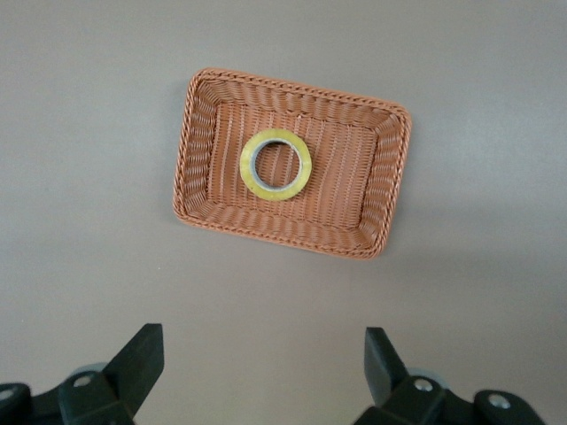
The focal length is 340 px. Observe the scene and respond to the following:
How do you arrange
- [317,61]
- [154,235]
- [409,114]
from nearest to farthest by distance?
[409,114] → [317,61] → [154,235]

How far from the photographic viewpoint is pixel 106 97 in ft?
1.947

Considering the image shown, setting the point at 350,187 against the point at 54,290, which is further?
the point at 54,290

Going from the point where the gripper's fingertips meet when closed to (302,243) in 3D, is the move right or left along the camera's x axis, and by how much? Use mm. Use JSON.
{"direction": "right", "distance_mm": 36}

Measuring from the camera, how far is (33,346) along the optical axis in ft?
2.180

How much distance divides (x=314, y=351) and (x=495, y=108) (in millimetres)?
526

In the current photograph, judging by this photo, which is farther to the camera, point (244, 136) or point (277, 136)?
point (244, 136)

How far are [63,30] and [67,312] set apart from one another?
19.97 inches

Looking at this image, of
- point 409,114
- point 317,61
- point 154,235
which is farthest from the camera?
point 154,235

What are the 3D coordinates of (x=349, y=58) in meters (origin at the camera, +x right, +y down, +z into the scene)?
(0.105, -0.261, 0.566)

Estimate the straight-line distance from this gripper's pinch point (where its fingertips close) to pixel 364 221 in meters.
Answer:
0.449

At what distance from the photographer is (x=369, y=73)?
567 mm

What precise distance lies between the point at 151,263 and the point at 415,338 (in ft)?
1.650

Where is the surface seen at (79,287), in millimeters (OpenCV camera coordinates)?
(-391, 134, 643)

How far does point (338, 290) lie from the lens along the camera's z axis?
2.031 feet

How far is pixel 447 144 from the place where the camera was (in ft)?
1.888

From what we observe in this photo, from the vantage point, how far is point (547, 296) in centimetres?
60.1

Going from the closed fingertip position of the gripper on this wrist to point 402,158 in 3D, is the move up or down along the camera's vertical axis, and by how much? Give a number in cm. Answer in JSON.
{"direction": "up", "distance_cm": 14.9}

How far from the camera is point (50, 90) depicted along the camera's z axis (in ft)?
1.956

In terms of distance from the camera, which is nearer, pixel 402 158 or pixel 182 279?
pixel 402 158

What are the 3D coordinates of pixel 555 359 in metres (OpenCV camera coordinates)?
(0.486, 0.260, 0.616)

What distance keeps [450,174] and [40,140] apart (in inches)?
28.49

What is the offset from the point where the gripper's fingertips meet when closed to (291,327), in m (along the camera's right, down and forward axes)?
(0.021, 0.142, 0.469)

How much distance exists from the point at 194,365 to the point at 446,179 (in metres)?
0.572

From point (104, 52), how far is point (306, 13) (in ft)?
1.147

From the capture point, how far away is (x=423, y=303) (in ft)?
2.015

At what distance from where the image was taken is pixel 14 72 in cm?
59.5
